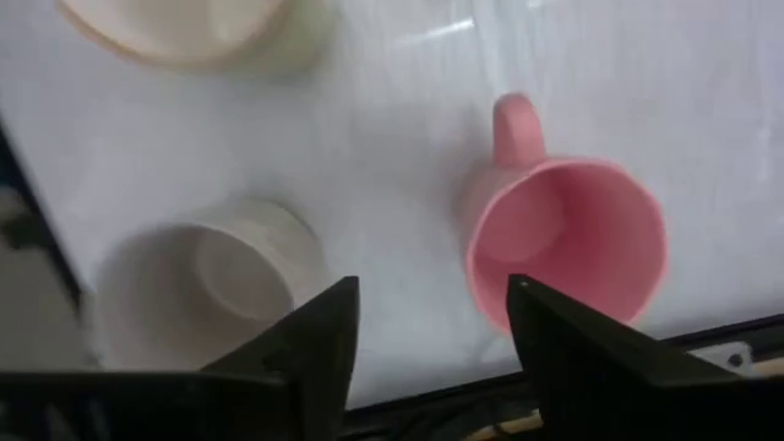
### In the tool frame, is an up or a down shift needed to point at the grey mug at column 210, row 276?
Down.

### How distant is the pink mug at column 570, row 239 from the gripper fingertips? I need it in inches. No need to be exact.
7 in.

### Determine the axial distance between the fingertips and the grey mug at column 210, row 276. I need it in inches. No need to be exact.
6 in.

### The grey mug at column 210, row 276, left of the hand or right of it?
Left.

